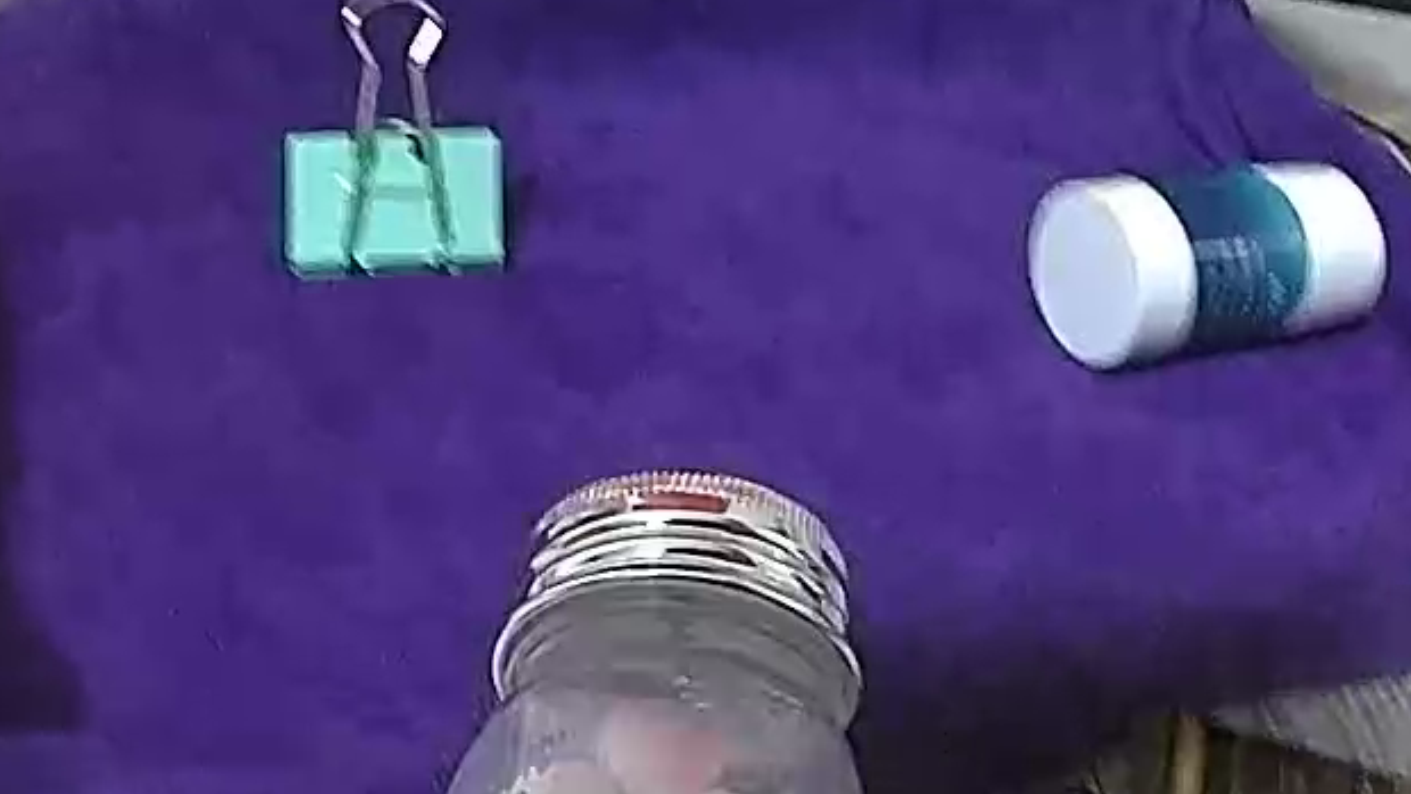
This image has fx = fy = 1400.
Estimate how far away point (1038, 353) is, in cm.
26.9
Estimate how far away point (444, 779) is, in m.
0.158
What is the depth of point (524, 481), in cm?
23.2
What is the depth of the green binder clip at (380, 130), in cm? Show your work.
Physical span: about 3.7 cm
Endpoints: (290, 134), (481, 127)
Apparent span = sqrt((481 - 290)^2 + (134 - 127)^2) = 191 px
Distance = focal length * physical span / apparent span = 1400 * 3.7 / 191 = 27.1 cm
